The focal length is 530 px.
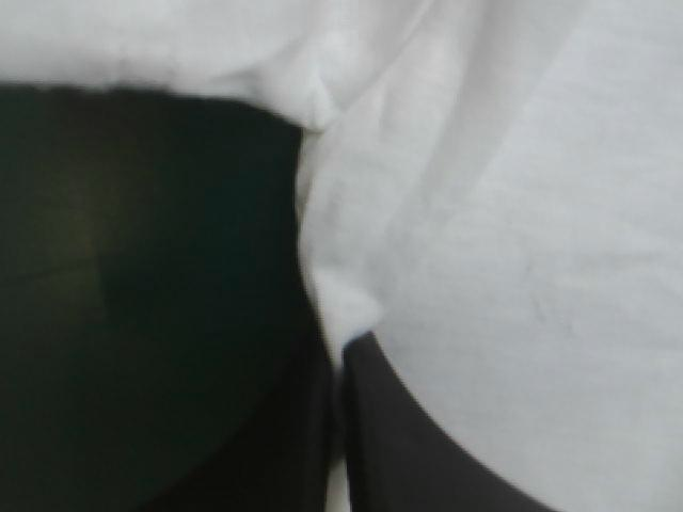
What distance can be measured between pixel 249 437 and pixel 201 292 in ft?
0.164

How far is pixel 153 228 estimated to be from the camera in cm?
11.5

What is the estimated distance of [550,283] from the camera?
0.123 m

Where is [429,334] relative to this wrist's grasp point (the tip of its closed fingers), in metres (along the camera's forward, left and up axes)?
(0.005, -0.020, 0.007)

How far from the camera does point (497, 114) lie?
113 mm

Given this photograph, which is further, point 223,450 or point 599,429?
point 599,429

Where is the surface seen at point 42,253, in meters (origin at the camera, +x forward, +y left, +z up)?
(0.115, 0.064, -0.005)

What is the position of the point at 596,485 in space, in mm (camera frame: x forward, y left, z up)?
(139, -67, -67)

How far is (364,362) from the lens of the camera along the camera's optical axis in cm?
9.9

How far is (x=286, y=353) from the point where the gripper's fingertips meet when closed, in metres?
0.014

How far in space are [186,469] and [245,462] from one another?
0.074m

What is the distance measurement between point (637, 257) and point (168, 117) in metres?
0.108

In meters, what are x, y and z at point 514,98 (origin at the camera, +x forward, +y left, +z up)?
(0.112, -0.038, 0.028)

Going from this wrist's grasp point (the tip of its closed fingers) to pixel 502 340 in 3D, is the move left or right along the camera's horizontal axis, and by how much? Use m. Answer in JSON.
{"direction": "right", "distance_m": 0.038}

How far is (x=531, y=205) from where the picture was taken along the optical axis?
0.386ft

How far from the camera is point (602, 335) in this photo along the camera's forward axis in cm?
12.7

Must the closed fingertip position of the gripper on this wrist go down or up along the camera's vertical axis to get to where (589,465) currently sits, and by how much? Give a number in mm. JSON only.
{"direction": "down", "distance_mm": 29}

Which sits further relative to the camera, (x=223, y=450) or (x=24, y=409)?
(x=24, y=409)

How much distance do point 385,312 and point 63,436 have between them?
83 mm

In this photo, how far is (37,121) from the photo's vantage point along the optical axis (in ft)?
0.354

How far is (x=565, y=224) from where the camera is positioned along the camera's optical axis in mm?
119

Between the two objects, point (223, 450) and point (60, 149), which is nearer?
point (223, 450)

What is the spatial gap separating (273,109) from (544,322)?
0.260 feet

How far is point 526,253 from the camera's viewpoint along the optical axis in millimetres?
120

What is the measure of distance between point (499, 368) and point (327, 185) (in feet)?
0.202
